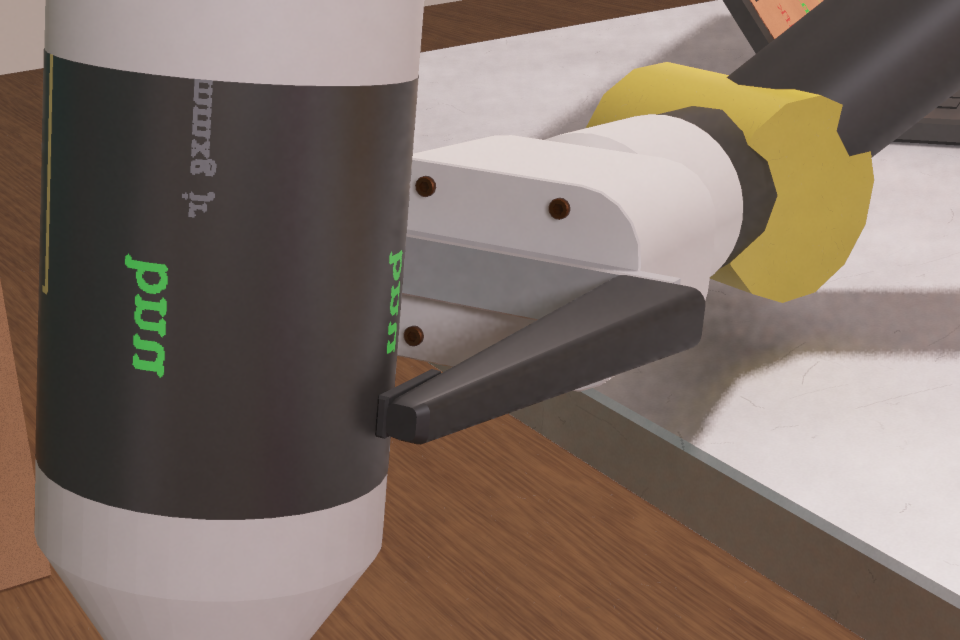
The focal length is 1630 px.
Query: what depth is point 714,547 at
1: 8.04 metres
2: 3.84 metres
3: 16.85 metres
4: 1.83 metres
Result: 4: 1.83 metres
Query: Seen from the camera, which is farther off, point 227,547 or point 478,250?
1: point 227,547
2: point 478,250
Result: 2: point 478,250
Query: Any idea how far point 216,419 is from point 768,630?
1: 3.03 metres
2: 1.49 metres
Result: 2: 1.49 metres
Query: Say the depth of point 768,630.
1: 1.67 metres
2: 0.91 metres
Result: 1: 1.67 metres
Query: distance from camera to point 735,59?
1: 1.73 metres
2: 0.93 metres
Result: 2: 0.93 metres
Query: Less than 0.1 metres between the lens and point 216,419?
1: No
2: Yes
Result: 1: No
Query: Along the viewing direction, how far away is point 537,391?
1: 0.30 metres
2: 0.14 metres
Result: 1: 0.30 metres
